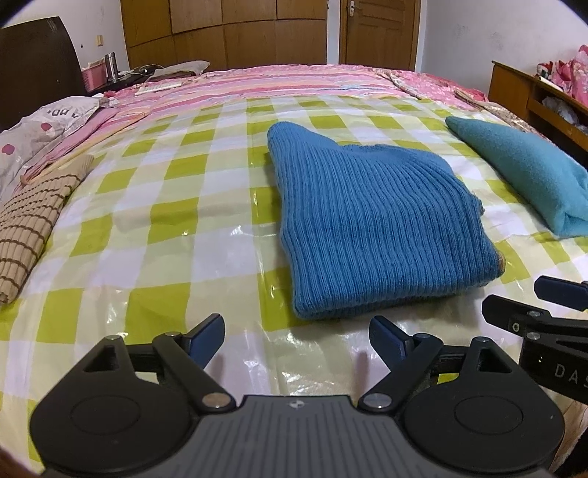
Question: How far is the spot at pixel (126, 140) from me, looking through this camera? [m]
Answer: 0.455 metres

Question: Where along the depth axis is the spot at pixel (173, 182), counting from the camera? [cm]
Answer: 31.5 centimetres

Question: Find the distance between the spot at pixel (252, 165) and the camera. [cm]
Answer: 33.3 centimetres

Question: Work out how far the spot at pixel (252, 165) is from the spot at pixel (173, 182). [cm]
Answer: 10.4 centimetres

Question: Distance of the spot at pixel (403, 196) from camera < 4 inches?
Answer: nope

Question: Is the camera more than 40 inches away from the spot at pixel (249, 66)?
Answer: yep

